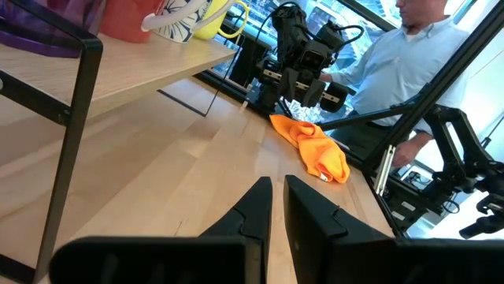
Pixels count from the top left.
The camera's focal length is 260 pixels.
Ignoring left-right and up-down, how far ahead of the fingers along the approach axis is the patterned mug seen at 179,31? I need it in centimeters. 24.2 centimeters
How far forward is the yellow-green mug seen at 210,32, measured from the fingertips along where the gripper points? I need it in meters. 0.353 meters
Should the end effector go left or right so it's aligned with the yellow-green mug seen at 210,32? left
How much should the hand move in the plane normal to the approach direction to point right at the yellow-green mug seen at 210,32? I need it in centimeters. 8.3 centimeters left, 8.5 centimeters up
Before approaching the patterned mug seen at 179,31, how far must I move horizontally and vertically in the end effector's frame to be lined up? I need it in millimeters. 103 millimeters left, 80 millimeters up
